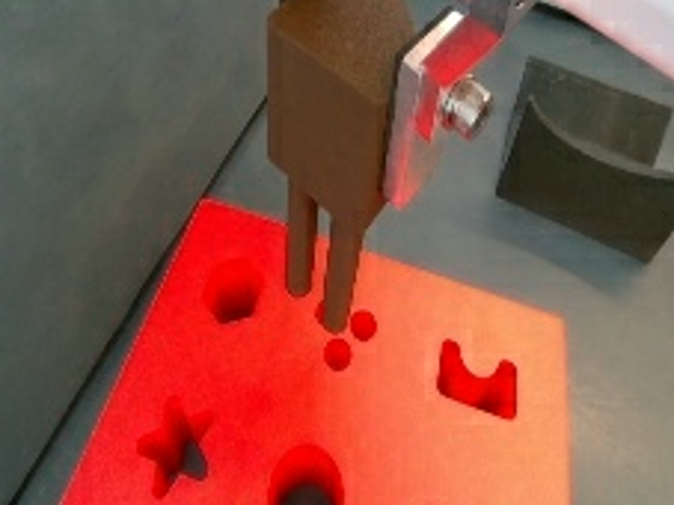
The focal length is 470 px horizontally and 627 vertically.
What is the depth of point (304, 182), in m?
0.14
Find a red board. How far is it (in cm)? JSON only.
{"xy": [437, 432], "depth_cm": 23.6}
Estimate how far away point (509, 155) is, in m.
0.36
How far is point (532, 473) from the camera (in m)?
0.23
